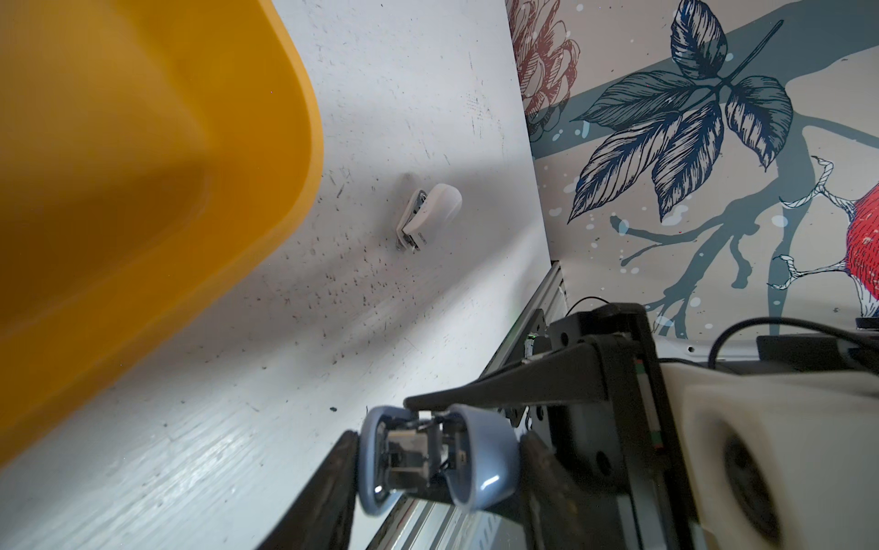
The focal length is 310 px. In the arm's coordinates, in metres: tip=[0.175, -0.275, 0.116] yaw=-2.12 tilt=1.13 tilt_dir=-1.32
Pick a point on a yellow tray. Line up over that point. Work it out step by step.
Yellow tray: at (163, 140)
Going straight down, the gripper lands at: (434, 447)
Gap right in the picture ≈ -0.054 m
Gap up in the picture ≈ 0.107 m
Picture right, in the arm's axes = (cos(yaw), sin(yaw)) = (cos(-2.12), sin(-2.12)) = (-0.522, -0.853)
Picture up, in the arm's axes = (-sin(yaw), cos(yaw)) = (0.853, -0.522)
Move = gap right × picture right + gap up × picture up = -0.054 × (-0.522, -0.853) + 0.107 × (0.853, -0.522) = (0.119, -0.010) m
Target = tip + move = (0.175, -0.275) + (0.119, -0.010) = (0.294, -0.285) m
Distance to move = √(0.119² + (-0.010)²) = 0.119 m
Lined up already (within 0.02 m)? 0.119 ≥ 0.02, so no
